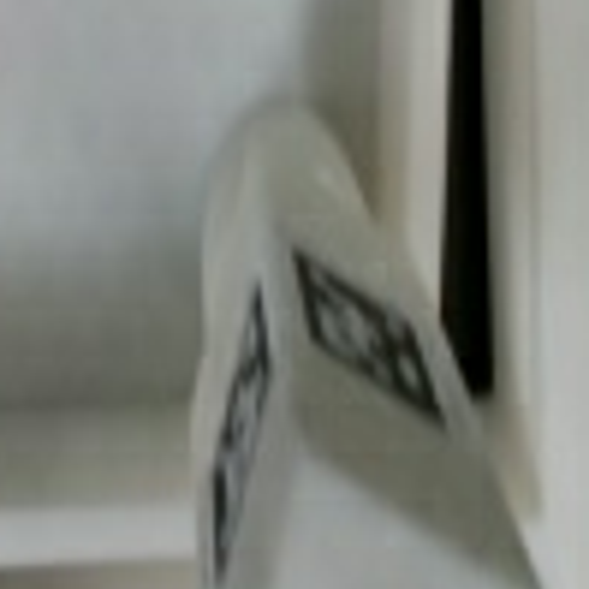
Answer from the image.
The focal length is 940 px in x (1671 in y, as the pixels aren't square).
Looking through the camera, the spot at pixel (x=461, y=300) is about 20 centimeters away.
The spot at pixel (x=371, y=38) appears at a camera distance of 19 centimeters.
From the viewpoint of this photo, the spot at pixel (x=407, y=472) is 11 centimeters away.
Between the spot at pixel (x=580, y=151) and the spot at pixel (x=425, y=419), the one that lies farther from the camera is the spot at pixel (x=580, y=151).
